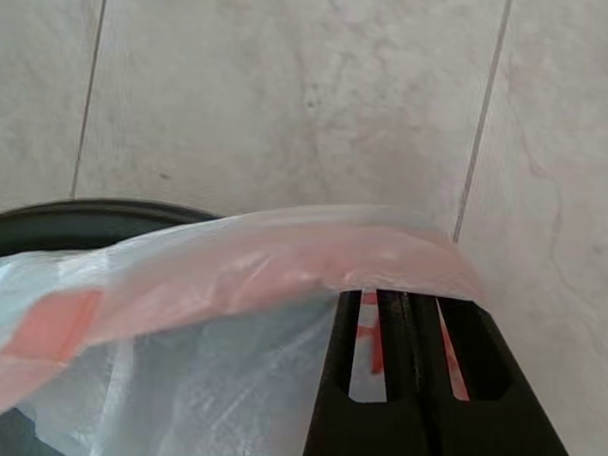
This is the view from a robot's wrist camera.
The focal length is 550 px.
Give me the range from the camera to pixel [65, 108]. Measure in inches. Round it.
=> roughly 19 in
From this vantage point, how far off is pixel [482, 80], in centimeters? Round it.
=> roughly 39 cm
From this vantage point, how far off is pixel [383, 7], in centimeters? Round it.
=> roughly 41 cm
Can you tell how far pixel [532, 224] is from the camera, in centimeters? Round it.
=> roughly 38 cm
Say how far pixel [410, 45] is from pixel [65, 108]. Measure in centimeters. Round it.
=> roughly 28 cm
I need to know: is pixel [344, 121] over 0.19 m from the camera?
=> yes
